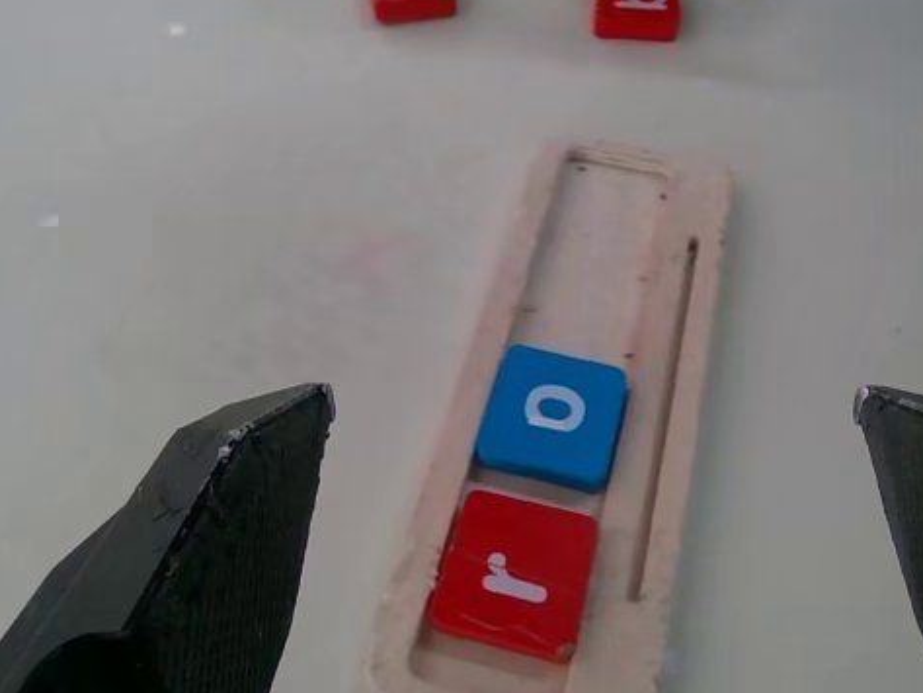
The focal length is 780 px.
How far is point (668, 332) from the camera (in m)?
0.202
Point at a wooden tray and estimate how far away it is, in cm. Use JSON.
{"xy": [611, 262], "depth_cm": 21.8}
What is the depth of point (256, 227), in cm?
22.5
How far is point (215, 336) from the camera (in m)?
0.204
